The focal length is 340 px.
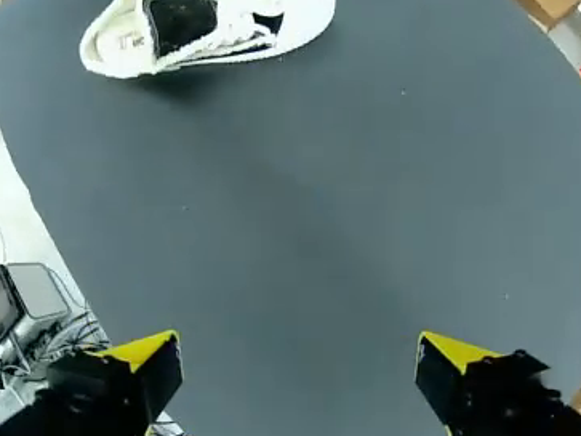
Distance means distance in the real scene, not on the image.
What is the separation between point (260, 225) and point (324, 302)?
0.097 meters

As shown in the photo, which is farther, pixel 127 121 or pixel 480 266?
pixel 127 121

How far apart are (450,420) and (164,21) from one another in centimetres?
29.5

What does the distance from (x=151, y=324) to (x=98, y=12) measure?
0.432 meters

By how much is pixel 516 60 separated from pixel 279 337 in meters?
0.442

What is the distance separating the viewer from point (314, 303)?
0.316 meters

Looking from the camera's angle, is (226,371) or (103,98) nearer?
(226,371)

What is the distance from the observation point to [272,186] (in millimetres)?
328

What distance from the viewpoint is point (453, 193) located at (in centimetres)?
31.9

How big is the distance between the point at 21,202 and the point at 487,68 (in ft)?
4.897

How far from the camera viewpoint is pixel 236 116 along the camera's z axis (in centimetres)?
33.6

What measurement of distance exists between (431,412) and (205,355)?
0.824ft

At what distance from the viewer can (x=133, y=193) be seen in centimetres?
33.4

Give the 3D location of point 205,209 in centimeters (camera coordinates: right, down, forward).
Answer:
(-8.5, -0.8, 32.9)

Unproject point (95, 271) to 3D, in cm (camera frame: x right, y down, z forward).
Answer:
(-21.8, 6.1, 32.8)

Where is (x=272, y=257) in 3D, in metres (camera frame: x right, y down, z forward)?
(-0.017, 0.038, 0.322)

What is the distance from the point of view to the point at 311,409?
30.7 centimetres

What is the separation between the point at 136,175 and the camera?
0.335 metres

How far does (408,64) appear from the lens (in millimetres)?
333

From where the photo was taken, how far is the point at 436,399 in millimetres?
96
